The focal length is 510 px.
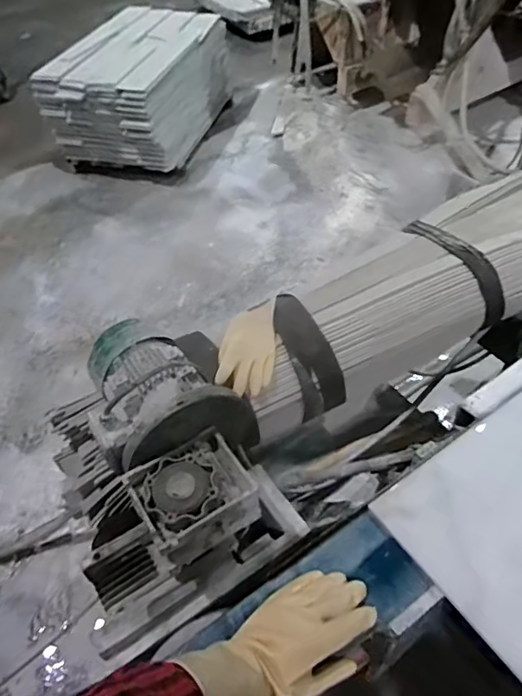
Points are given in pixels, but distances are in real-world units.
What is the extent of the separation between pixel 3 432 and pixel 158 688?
1.517 meters

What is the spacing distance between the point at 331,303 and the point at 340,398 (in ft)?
0.646

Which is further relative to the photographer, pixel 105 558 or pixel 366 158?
pixel 366 158

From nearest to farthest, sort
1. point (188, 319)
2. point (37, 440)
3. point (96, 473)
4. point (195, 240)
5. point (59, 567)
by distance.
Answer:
point (96, 473) → point (59, 567) → point (37, 440) → point (188, 319) → point (195, 240)

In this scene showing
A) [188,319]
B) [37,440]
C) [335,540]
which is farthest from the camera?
[188,319]

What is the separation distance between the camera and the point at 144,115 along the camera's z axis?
2345 mm

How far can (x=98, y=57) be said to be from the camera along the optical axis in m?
2.496

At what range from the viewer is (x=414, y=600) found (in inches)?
24.36

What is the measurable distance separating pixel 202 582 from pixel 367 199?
1.998 meters

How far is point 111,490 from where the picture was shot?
0.912 metres

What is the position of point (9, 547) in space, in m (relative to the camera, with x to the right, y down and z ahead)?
(-0.711, 0.564, 1.430)

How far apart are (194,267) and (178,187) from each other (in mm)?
638

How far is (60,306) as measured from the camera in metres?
2.076

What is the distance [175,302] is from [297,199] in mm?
866

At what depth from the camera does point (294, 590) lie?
617 millimetres

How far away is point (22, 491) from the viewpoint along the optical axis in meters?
1.490

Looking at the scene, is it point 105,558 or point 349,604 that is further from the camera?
point 105,558

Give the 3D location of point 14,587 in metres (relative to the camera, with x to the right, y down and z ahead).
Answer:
(-0.658, 0.640, 1.348)

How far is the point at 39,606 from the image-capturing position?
1.300 meters

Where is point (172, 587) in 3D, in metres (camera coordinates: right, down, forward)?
(-0.116, 0.315, 0.664)

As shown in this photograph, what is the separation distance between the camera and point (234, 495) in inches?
26.00

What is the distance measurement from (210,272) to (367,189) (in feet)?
2.885
